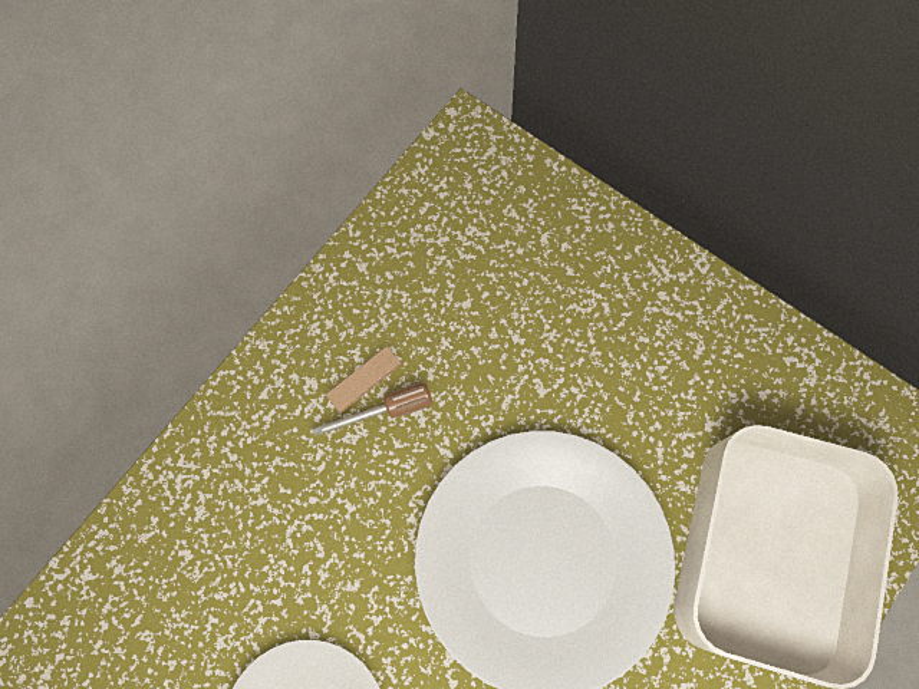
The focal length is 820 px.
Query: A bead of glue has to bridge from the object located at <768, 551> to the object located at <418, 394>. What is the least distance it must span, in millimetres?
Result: 295
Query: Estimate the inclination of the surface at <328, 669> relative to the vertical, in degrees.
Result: 66
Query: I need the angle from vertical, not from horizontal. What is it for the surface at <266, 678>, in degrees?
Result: 69
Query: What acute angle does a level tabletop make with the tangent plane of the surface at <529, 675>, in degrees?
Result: 22
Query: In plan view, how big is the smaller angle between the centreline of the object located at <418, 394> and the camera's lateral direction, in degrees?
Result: 19
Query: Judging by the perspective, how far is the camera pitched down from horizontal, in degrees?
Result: 74
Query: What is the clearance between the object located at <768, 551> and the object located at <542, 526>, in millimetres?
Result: 8
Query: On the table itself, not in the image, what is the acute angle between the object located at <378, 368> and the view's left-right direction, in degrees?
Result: 40
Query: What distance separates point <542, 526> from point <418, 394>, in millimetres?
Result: 189
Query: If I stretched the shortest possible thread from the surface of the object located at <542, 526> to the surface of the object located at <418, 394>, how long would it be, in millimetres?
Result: 68
